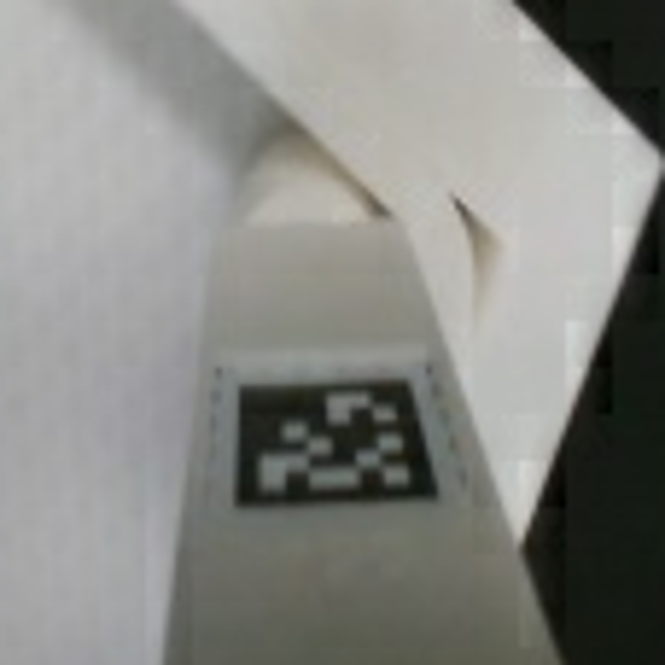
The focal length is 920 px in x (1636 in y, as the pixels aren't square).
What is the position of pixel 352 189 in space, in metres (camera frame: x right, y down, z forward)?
(0.004, -0.014, 0.163)

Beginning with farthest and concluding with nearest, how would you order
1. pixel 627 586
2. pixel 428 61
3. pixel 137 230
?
pixel 627 586
pixel 137 230
pixel 428 61

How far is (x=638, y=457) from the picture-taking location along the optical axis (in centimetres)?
20.1

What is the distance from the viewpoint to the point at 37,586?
0.196 meters

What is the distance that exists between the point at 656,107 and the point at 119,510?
120 millimetres

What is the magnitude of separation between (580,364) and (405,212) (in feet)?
0.116

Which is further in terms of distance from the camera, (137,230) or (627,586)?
(627,586)

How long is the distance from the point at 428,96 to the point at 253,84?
0.040 meters

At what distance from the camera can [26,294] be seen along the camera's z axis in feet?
0.609

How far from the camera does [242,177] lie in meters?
0.180

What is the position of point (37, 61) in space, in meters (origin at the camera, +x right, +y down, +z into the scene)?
(-0.057, -0.030, 0.178)

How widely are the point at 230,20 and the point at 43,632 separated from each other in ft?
0.302

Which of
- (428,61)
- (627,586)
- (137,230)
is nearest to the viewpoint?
(428,61)

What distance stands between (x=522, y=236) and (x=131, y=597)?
9.4cm

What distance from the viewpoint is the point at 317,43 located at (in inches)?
6.10

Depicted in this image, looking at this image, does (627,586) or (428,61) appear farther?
(627,586)

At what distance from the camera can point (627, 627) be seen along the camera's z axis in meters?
0.208

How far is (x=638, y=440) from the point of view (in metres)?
0.200

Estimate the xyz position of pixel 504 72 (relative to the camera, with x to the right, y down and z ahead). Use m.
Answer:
(0.029, -0.025, 0.158)

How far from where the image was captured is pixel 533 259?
0.163 m

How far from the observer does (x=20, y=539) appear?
0.637ft

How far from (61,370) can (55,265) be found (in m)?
0.013
